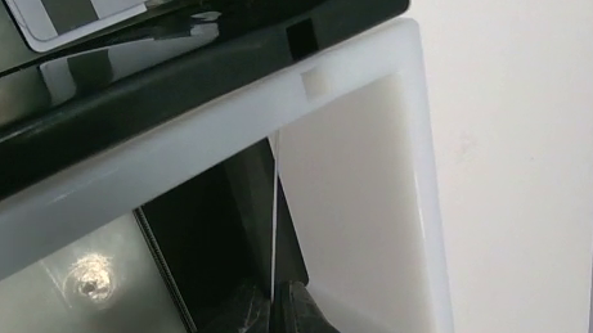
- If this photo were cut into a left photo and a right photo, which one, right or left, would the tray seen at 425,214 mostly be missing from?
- left
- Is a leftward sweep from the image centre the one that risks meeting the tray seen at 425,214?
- no
